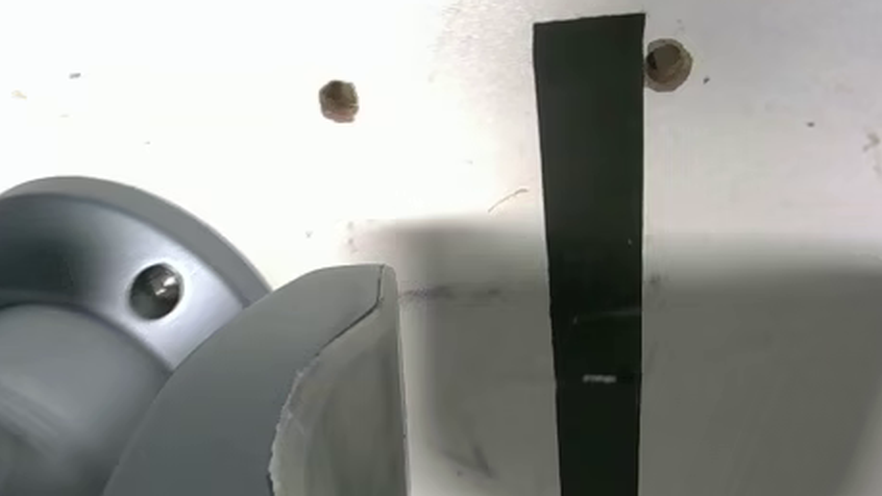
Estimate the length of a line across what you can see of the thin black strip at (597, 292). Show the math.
Actual span ≈ 1.9 cm
Endpoints: (550, 292), (640, 292)
Span in the image = 640 - 550 = 90 px
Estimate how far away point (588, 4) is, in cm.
13.5
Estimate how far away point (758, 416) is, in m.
0.174
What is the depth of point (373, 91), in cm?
15.3
